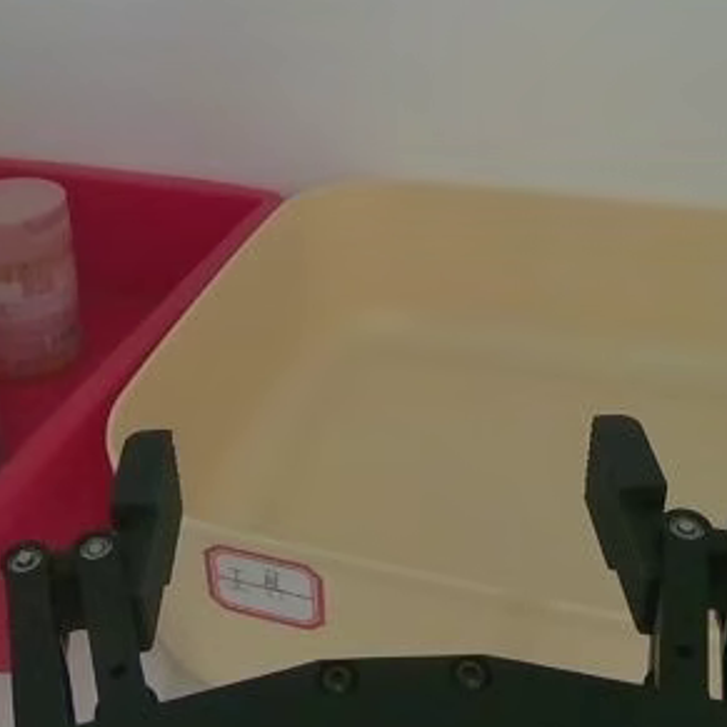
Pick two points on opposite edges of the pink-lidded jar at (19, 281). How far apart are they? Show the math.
True size ≈ 8.7 cm
Endpoints: (3, 181), (35, 374)
Apparent size = √((35 - 3)² + (374 - 181)²) = 196 px
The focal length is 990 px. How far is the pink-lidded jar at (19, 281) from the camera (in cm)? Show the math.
Depth = focal length · true size / apparent size = 990 · 8.7 / 196 = 43.9 cm
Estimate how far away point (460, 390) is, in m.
0.438
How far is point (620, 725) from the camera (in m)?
0.105
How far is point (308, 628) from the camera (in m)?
0.245
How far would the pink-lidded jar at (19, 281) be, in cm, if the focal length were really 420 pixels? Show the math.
Depth = focal length · true size / apparent size = 420 · 8.7 / 196 = 18.6 cm
